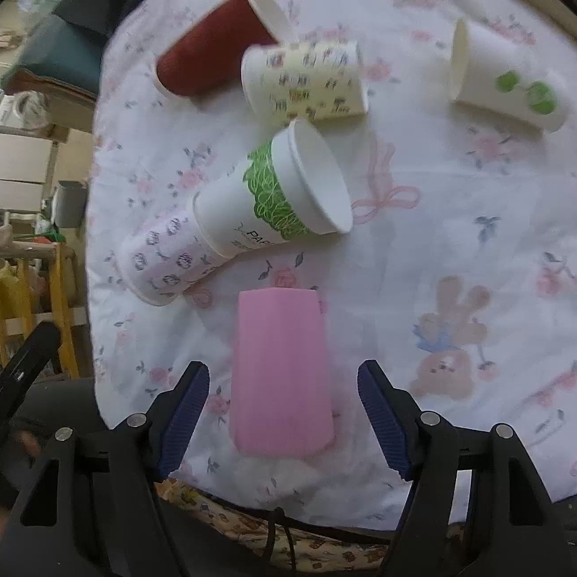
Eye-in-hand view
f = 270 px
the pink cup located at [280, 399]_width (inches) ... 2.2
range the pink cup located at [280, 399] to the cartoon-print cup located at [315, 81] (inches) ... 7.2
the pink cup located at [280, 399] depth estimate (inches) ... 5.5
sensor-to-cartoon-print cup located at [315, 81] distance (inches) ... 4.9
